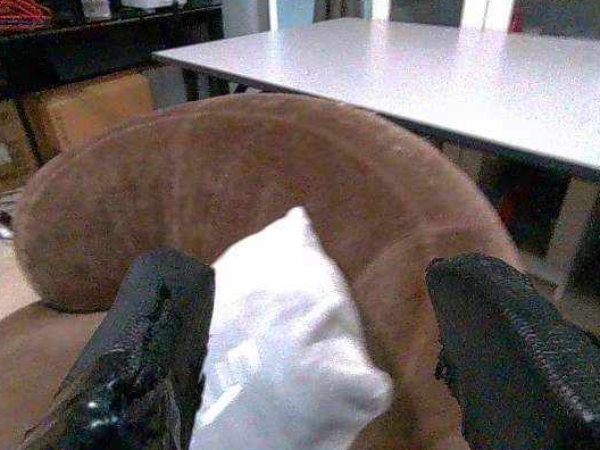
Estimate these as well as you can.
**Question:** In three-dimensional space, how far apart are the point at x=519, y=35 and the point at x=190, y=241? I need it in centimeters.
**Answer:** 88.2cm

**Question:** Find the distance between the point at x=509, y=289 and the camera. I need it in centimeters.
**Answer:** 7.9cm

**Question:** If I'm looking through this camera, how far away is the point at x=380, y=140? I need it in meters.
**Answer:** 0.565m

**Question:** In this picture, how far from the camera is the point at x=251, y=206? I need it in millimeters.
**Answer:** 650mm

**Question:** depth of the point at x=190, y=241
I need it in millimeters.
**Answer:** 736mm

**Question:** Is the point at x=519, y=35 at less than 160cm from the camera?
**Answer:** yes

